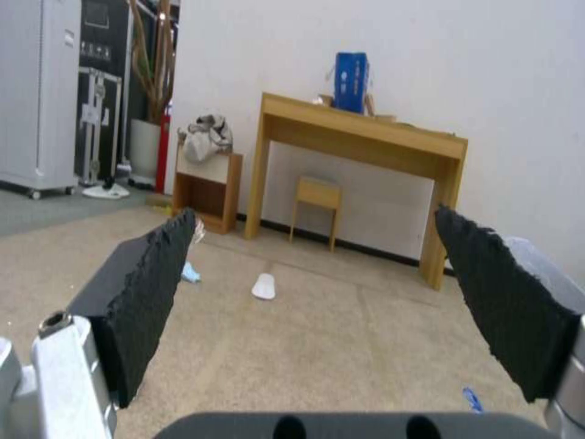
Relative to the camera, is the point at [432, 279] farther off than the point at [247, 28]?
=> No
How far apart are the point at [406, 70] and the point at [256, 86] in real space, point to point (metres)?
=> 1.19 meters
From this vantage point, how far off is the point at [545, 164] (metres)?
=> 2.24 meters
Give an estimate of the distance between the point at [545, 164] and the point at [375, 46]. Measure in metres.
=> 1.45 meters
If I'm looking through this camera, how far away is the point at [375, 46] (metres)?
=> 2.30 meters
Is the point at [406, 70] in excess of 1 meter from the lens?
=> Yes
